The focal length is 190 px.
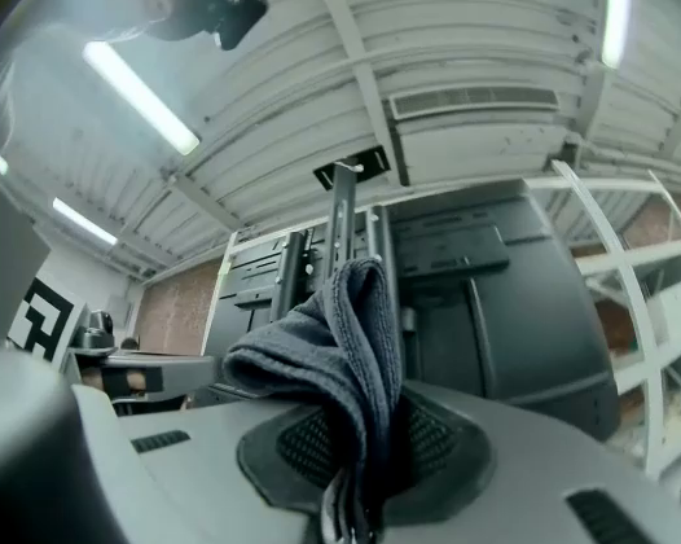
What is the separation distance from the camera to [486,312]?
308mm

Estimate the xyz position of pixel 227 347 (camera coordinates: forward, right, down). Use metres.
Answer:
(0.584, -0.378, 0.241)

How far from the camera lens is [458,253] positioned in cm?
30.6

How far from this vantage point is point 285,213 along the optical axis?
7.497 ft

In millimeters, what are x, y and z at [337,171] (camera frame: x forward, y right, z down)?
(575, -15, -309)

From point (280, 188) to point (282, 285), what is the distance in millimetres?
1955

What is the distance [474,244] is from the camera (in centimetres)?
30.0

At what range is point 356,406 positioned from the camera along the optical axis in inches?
2.77

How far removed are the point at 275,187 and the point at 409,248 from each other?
2.055m

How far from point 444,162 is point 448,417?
1677 millimetres

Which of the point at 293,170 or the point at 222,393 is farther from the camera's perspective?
the point at 293,170

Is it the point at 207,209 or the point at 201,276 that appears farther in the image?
the point at 201,276

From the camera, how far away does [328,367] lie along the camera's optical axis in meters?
0.077

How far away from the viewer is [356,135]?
58.00 inches

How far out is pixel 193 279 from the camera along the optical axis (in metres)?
2.764

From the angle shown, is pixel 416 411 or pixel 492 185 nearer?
pixel 416 411

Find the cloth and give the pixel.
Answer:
(338, 349)

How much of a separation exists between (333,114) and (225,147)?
1041 mm
